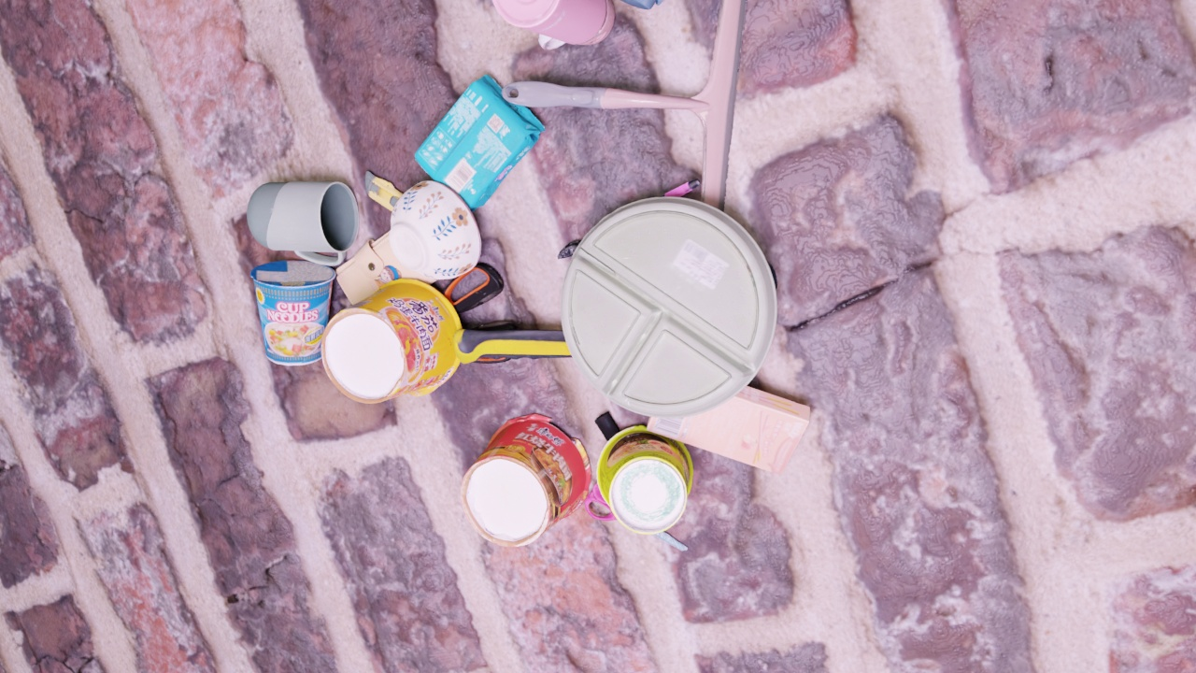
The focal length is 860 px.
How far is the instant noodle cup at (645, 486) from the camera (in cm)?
92.5
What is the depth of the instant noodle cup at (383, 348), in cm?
98.2
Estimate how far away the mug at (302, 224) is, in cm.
102.9
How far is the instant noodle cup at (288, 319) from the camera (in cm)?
105.2
